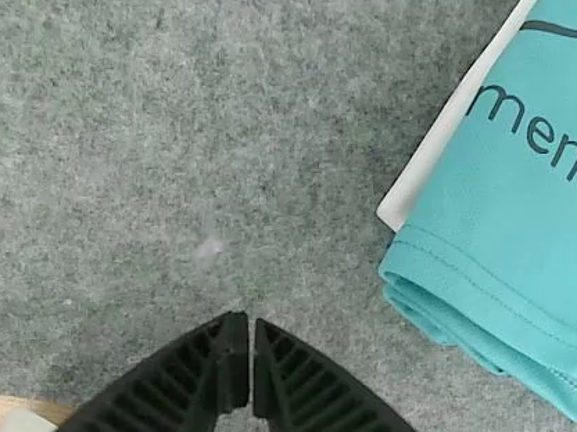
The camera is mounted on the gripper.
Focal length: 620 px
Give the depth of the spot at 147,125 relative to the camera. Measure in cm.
Estimated at 23.6 cm.

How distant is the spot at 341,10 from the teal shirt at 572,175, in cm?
That's roughly 10.4 cm.

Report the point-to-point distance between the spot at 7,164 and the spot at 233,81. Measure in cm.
That's roughly 8.8 cm.

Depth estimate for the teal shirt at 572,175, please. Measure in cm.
21.7 cm, roughly.

